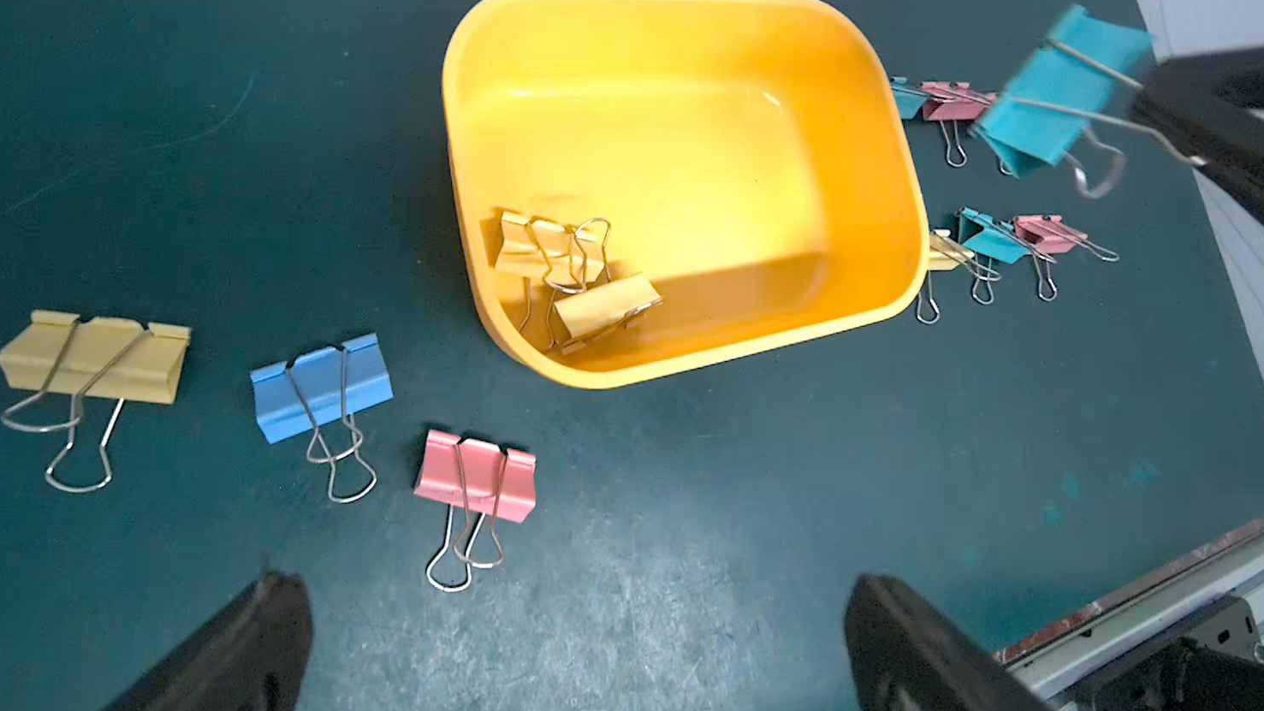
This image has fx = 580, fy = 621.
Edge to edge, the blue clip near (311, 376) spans 3 centimeters.
